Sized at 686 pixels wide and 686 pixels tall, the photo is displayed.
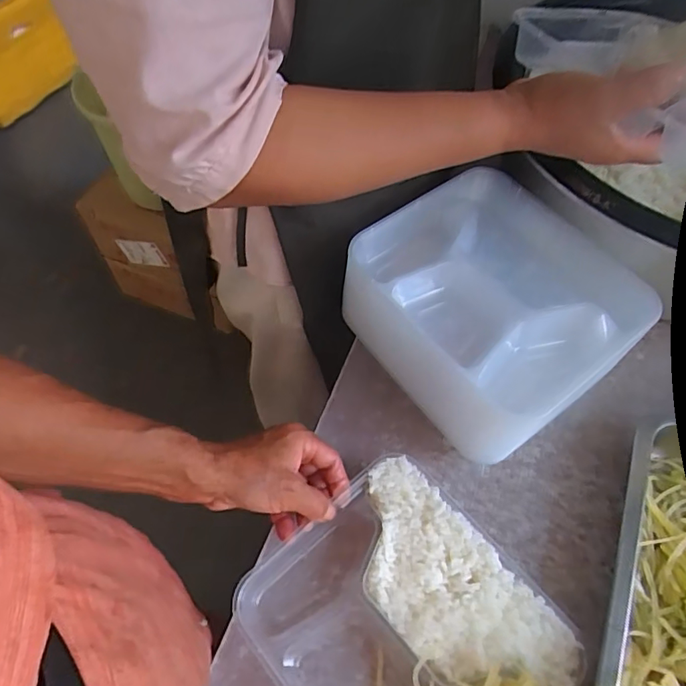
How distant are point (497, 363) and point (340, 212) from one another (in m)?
0.181

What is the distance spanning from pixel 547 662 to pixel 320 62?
47.7cm

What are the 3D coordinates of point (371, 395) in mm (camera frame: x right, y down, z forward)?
(27, 49, 498)

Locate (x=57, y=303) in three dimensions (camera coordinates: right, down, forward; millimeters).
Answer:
(-800, -110, 1491)

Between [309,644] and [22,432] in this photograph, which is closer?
[22,432]

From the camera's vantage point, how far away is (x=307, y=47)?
39.6cm

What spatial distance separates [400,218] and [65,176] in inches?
56.50

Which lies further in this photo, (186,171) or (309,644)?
(309,644)

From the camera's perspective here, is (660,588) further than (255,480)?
Yes

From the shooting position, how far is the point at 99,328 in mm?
1500

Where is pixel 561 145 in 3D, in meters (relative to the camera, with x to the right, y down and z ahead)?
(0.144, -0.130, 0.349)

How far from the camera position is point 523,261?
467 mm

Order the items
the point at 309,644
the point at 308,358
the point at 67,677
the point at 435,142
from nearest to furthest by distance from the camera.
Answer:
1. the point at 67,677
2. the point at 435,142
3. the point at 309,644
4. the point at 308,358

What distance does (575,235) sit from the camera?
468 mm

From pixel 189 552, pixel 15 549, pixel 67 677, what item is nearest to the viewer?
pixel 15 549

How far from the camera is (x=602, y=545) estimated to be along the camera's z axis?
0.436 metres

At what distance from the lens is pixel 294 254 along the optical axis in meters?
0.499

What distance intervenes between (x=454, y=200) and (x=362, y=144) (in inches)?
6.13

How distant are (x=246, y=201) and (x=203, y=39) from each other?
0.325ft

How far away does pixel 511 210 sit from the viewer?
479 millimetres

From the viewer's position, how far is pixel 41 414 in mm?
333

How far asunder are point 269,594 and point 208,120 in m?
0.340

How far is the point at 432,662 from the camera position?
0.369 meters
